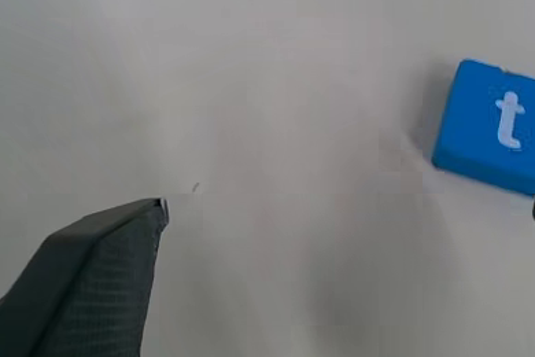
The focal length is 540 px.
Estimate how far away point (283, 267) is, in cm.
13.1
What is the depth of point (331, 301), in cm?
12.8
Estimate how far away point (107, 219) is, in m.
0.089
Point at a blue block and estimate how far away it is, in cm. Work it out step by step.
Pixel: (504, 133)
Opposite edges: (492, 183), (523, 76)
Size in the image = sqrt((523 - 492)^2 + (183 - 76)^2) = 111 px
True size ≈ 3.0 cm
Distance from the camera = focal length * true size / size in the image = 540 * 3.0 / 111 = 14.6 cm
